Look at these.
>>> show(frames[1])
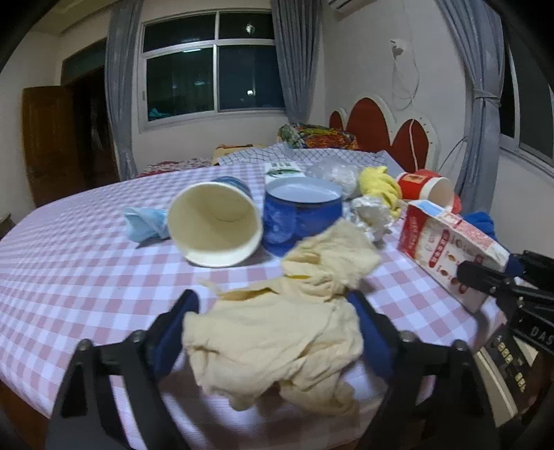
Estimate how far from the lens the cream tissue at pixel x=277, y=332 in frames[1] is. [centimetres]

Roughly 8.2 cm.

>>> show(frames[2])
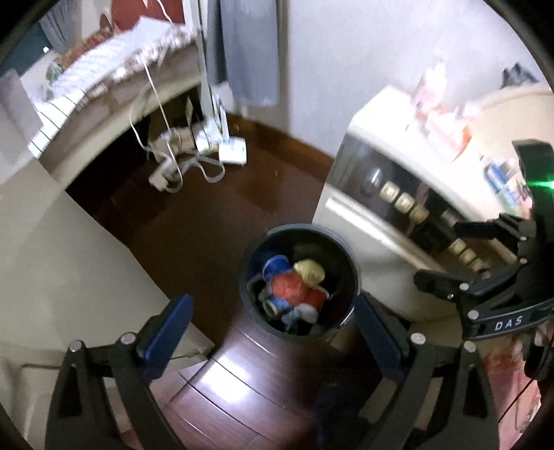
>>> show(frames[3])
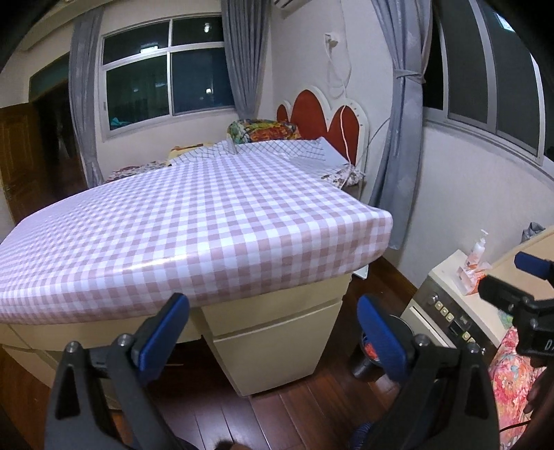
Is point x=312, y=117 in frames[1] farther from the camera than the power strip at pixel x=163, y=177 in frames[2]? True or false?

True.

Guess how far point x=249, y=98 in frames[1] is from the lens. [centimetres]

Roughly 200.6 cm.

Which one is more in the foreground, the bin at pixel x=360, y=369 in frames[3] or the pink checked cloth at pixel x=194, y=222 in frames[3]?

The pink checked cloth.

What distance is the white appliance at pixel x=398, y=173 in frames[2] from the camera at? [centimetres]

Roughly 29.1 cm.

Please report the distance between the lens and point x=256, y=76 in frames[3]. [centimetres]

Roughly 198.0 cm.

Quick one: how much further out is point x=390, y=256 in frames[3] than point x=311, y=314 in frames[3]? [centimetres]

Roughly 79.3 cm.

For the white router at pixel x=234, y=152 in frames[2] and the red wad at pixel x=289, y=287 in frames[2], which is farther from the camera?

The white router.

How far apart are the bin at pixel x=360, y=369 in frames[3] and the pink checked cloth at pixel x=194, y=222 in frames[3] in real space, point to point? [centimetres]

Roughly 79.8 cm.

